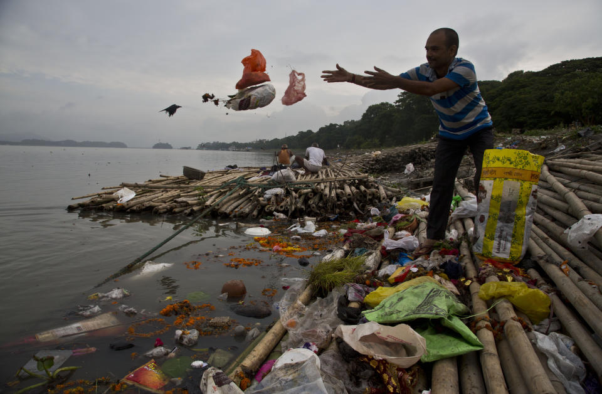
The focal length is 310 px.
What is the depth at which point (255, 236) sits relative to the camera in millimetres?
6340

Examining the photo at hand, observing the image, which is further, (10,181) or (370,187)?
(10,181)

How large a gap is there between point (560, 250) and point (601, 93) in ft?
85.9

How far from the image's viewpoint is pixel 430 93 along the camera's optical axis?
2.57 m

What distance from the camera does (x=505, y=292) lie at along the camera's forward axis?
83.0 inches

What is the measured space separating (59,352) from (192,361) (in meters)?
1.16

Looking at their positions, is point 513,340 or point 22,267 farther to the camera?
point 22,267

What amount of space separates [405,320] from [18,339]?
11.4ft

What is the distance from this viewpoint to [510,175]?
2.73m

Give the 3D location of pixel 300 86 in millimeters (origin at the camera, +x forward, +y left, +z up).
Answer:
(5492, 5, 1936)

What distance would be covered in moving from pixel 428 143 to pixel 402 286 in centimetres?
1547

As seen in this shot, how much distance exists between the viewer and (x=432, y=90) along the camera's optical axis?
2.56 m

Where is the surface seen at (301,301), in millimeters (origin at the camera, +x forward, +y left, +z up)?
(2971, -3, -988)

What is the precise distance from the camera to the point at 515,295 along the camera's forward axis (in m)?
2.08

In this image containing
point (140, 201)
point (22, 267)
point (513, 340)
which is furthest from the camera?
point (140, 201)

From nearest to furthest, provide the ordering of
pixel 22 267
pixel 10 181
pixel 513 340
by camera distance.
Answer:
1. pixel 513 340
2. pixel 22 267
3. pixel 10 181

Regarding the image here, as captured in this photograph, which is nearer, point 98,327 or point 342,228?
point 98,327

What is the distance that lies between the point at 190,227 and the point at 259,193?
6.43ft

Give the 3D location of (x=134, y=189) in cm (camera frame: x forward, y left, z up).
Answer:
(962, 510, 24)

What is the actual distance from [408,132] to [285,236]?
43.6 meters

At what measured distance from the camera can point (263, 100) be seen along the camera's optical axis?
16.4ft

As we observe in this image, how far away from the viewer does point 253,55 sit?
489 cm

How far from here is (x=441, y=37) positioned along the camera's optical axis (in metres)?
2.74
